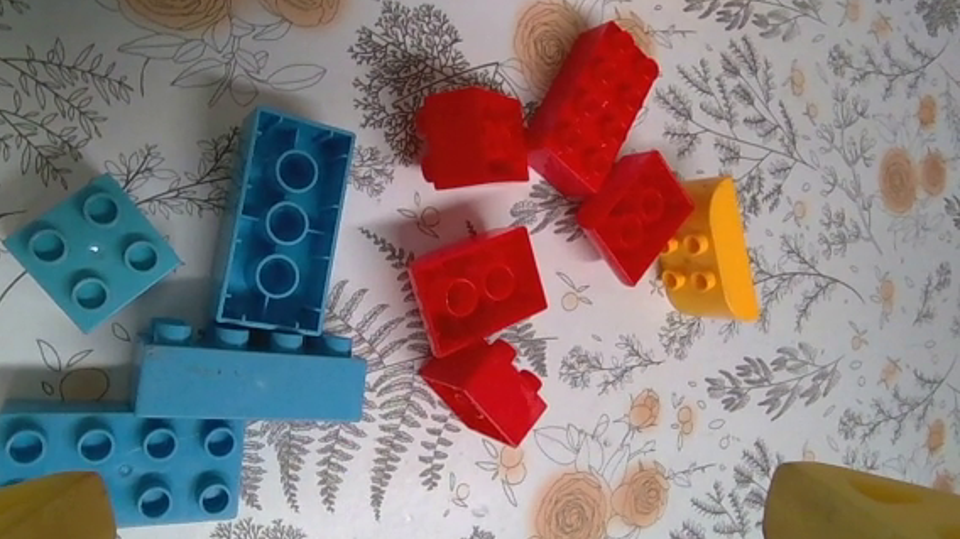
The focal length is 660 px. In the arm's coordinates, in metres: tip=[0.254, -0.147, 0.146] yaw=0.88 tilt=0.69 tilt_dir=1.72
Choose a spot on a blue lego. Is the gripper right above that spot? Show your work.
Blue lego: at (93, 254)
Where the gripper would land: (260, 395)
Offset right in the picture ≈ -0.042 m
Offset up in the picture ≈ 0.040 m
Picture right, in the arm's axes = (cos(yaw), sin(yaw)) = (cos(0.88), sin(0.88)) = (0.637, 0.771)
Picture up, in the arm's axes = (-sin(yaw), cos(yaw)) = (-0.771, 0.637)
Move = offset right * picture right + offset up * picture up = -0.042 * (0.637, 0.771) + 0.040 * (-0.771, 0.637) = (-0.058, -0.007) m
Target = tip + move = (0.254, -0.147) + (-0.058, -0.007) = (0.196, -0.154) m
Length of the move = sqrt((-0.058)^2 + (-0.007)^2) = 0.058 m
Lined up (within 0.02 m)? 0.058 >= 0.02, so no
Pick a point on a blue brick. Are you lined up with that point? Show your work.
Blue brick: at (281, 222)
Where the gripper would land: (260, 395)
Offset right in the picture ≈ 0.010 m
Offset up in the picture ≈ 0.050 m
Picture right, in the arm's axes = (cos(yaw), sin(yaw)) = (cos(0.88), sin(0.88)) = (0.637, 0.771)
Picture up, in the arm's axes = (-sin(yaw), cos(yaw)) = (-0.771, 0.637)
Move = offset right * picture right + offset up * picture up = 0.010 * (0.637, 0.771) + 0.050 * (-0.771, 0.637) = (-0.032, 0.040) m
Target = tip + move = (0.254, -0.147) + (-0.032, 0.040) = (0.222, -0.107) m
Length of the move = sqrt((-0.032)^2 + 0.040^2) = 0.051 m
Lined up (within 0.02 m)? 0.051 >= 0.02, so no
